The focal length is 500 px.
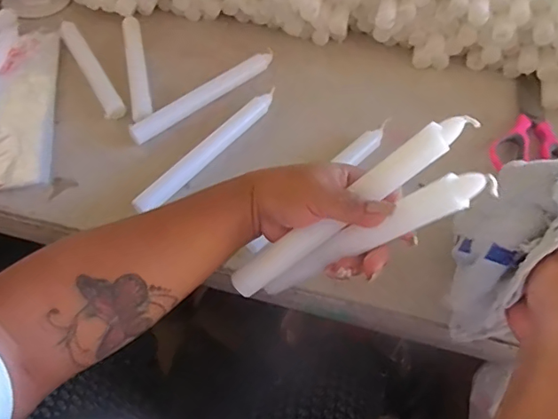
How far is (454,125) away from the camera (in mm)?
340

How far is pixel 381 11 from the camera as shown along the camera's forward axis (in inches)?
22.95

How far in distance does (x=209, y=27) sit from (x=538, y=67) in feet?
1.424

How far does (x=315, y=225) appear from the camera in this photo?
369 millimetres

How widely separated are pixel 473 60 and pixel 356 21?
0.520ft

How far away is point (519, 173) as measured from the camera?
14.25 inches

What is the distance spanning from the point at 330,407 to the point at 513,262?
0.937 ft

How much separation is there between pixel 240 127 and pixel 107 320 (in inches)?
11.12

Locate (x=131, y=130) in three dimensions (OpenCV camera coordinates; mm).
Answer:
(-162, -87, 548)

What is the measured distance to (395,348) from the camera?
0.830 m

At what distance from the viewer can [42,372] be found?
332 mm

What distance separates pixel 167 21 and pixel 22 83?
0.217m

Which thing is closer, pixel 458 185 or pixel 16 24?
pixel 458 185

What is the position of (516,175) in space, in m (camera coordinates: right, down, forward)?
(0.174, -0.025, 0.363)

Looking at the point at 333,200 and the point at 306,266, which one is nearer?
the point at 333,200

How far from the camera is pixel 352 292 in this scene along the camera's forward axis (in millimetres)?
459

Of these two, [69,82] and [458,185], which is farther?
[69,82]

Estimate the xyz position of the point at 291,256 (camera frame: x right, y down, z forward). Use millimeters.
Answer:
(9, 36, 379)

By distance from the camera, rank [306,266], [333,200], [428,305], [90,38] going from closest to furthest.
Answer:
[333,200], [306,266], [428,305], [90,38]

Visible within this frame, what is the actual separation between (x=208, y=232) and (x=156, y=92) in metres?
0.302

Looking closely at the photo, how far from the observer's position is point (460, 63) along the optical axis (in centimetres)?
64.5

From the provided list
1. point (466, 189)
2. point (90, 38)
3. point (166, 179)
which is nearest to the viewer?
point (466, 189)

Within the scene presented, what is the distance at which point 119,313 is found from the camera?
13.52 inches
